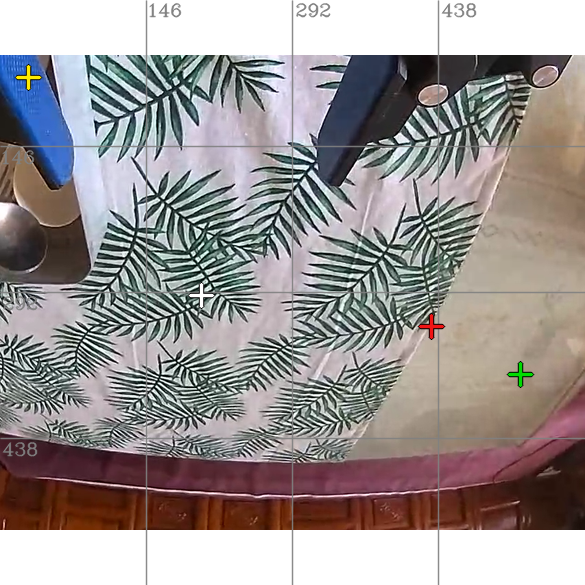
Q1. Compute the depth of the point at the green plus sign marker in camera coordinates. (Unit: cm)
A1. Close to 52.9 cm.

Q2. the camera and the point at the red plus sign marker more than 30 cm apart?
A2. Yep.

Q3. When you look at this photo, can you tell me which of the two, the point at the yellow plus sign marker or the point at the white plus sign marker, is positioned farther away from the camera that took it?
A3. The point at the white plus sign marker is the more distant one.

